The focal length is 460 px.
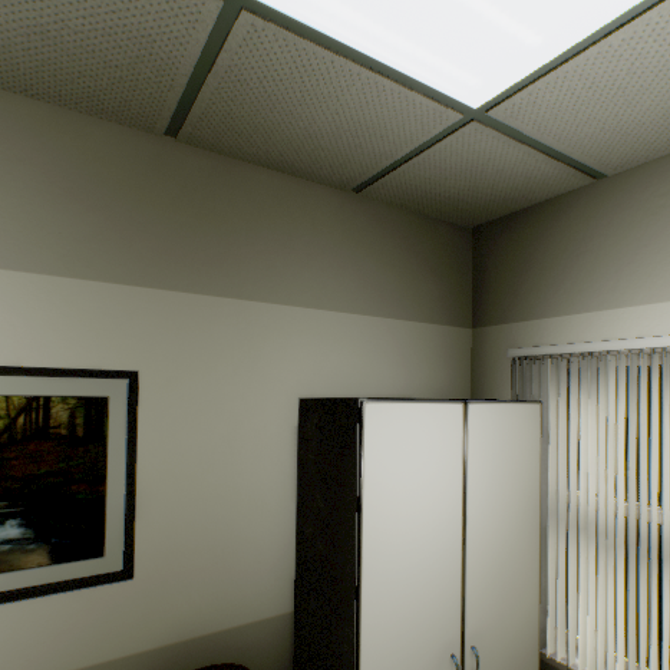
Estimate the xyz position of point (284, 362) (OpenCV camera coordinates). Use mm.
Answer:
(-259, 155, 2395)

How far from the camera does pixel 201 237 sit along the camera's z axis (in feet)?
7.34

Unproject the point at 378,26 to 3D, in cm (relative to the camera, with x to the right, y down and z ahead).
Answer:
(14, -94, 153)

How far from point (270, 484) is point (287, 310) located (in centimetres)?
90

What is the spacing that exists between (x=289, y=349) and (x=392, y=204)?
3.71ft

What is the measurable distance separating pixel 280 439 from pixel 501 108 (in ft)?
5.80

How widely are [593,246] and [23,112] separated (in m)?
2.69

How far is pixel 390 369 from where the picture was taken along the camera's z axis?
9.05 ft

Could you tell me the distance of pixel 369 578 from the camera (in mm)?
1789

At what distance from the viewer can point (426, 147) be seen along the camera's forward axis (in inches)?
88.2

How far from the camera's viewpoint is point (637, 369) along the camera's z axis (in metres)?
2.38

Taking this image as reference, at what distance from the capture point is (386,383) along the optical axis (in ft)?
8.96

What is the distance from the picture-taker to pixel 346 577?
184cm

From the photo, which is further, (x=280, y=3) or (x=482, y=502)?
(x=482, y=502)

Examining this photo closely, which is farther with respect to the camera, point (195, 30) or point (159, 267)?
point (159, 267)

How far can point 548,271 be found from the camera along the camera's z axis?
2.70 m

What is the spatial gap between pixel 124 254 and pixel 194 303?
350 mm

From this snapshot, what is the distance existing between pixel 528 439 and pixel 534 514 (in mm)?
409

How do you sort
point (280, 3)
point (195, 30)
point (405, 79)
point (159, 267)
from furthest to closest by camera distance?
1. point (159, 267)
2. point (405, 79)
3. point (195, 30)
4. point (280, 3)

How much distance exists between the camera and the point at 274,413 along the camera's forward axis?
2.33m

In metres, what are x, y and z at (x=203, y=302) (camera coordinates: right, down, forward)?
(-0.62, -0.14, 2.21)

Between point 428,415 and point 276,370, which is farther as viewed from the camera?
point 276,370

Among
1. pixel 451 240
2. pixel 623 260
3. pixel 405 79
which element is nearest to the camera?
pixel 405 79
